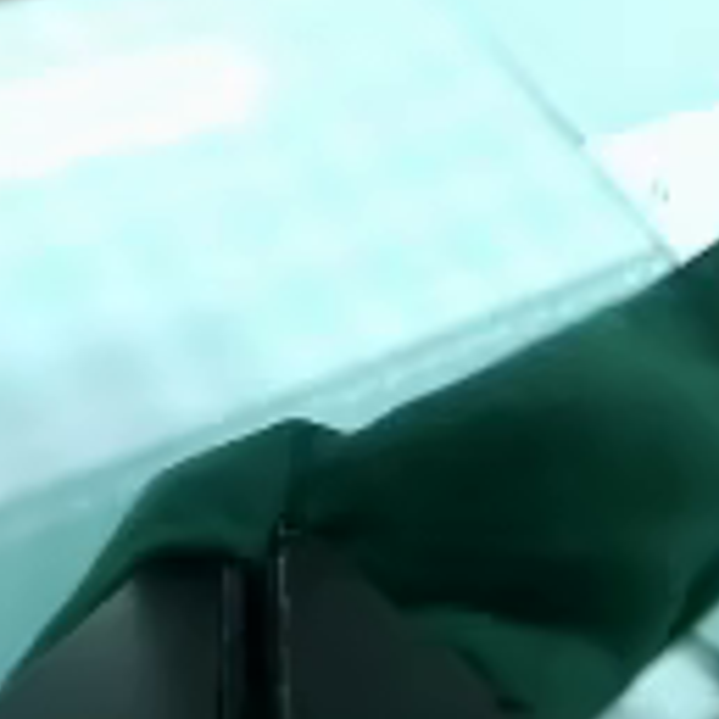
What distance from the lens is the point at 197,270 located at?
883 millimetres

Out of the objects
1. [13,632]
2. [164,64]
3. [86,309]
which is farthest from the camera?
[164,64]

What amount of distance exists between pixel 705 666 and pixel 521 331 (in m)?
0.259

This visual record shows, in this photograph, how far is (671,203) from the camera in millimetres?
1118

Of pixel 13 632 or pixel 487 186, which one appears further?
pixel 487 186

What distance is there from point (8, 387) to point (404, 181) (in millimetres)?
367

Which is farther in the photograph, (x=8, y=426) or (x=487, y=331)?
(x=487, y=331)

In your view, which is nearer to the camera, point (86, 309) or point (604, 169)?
point (86, 309)

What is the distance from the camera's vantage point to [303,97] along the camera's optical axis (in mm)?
1020

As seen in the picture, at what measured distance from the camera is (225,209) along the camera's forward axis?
92.3cm

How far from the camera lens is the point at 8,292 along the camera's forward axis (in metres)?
0.813

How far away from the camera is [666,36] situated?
1.259 metres

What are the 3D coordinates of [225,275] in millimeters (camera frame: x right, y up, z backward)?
(-89, 56, -888)

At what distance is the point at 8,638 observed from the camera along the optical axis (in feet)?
2.262

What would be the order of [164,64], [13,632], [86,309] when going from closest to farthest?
[13,632], [86,309], [164,64]

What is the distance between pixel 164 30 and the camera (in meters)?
1.006

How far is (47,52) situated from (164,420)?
311 mm

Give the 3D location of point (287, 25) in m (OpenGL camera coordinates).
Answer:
(-0.058, 0.266, -1.063)

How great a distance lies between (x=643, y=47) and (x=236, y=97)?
0.433m

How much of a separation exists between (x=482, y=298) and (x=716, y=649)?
28.6cm

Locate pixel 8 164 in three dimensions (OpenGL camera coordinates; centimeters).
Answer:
(-23.2, 12.9, -87.2)

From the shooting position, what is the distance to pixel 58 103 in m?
0.921

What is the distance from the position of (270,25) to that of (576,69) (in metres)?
0.284
